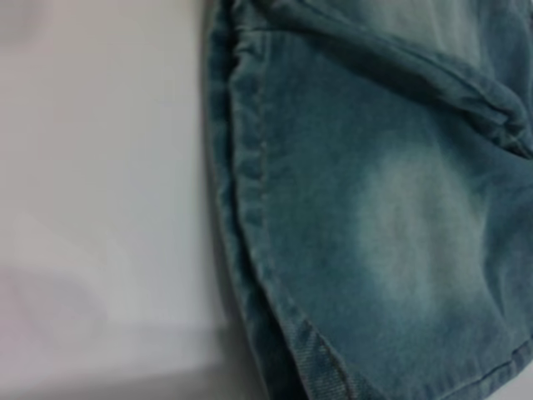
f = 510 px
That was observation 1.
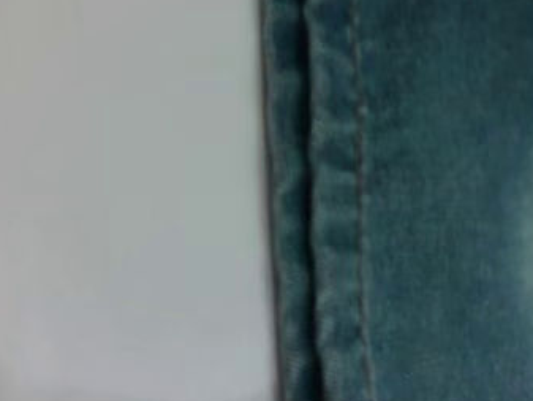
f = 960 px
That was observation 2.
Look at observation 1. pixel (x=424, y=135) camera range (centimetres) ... 28.5
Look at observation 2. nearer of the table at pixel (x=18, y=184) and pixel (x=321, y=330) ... table at pixel (x=18, y=184)
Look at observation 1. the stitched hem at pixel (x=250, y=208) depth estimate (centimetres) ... 17.8
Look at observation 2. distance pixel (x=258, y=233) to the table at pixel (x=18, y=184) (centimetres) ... 5.2
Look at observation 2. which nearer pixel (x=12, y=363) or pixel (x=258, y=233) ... pixel (x=12, y=363)
